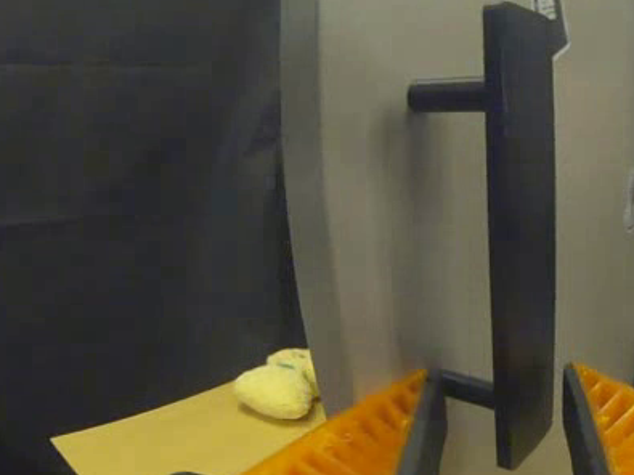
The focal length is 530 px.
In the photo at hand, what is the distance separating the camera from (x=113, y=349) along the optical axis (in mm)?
1091

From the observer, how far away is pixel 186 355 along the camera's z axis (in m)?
1.206

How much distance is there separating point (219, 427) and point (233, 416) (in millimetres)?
43

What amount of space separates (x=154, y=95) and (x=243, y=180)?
0.313 m

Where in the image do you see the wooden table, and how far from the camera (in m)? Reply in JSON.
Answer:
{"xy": [158, 454], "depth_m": 0.748}

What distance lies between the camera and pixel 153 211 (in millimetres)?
1140

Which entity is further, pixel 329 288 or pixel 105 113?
pixel 105 113

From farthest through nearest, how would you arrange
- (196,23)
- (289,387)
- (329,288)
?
(196,23) → (289,387) → (329,288)

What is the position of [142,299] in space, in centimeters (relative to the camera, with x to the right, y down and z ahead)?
(-40.0, 16.7, 113.5)

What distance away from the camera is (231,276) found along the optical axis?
1.267 metres

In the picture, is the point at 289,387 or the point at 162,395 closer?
the point at 289,387

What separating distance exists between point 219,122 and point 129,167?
25.8 cm

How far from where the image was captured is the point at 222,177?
1237mm

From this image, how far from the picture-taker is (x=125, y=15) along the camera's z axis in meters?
1.032

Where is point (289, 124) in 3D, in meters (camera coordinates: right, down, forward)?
(-0.007, -0.031, 0.128)

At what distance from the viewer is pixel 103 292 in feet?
3.530

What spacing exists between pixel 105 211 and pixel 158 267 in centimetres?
18.2

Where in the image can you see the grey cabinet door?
[447, 28]

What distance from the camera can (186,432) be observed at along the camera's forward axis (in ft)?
2.692
